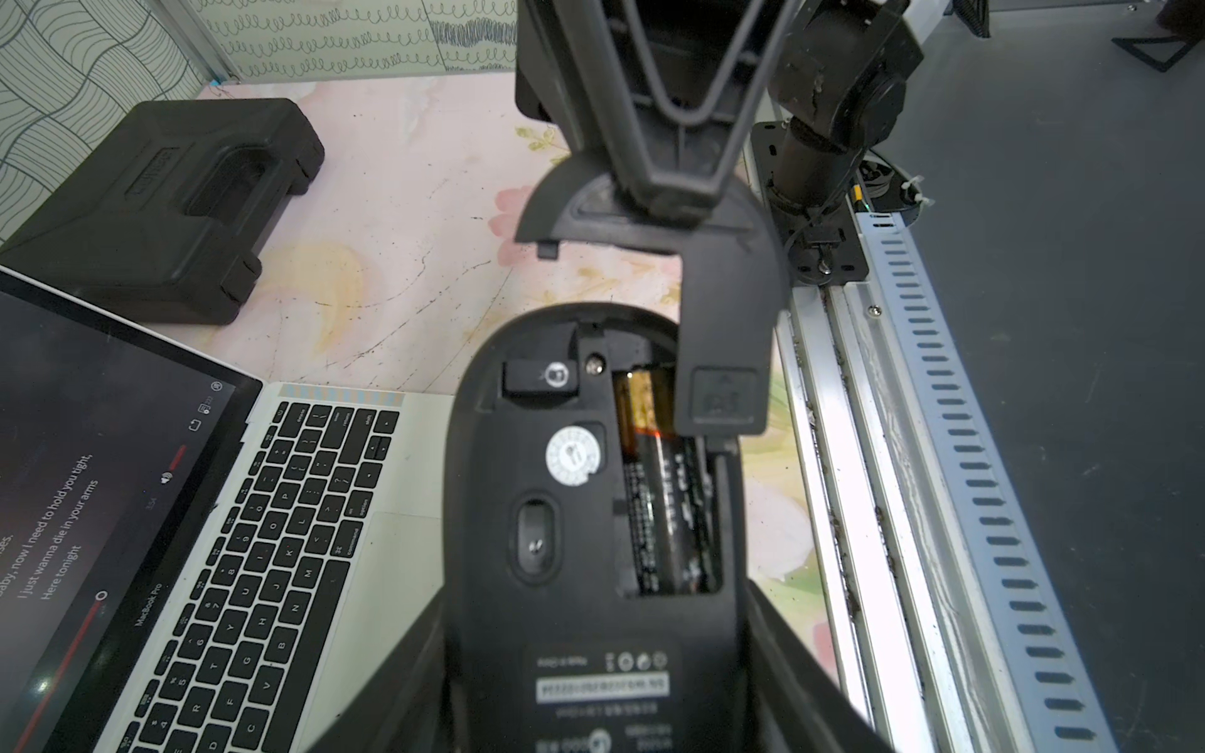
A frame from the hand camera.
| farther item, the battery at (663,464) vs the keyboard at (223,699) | keyboard |
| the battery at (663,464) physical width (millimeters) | 16 |
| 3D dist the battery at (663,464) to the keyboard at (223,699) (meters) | 0.33 |
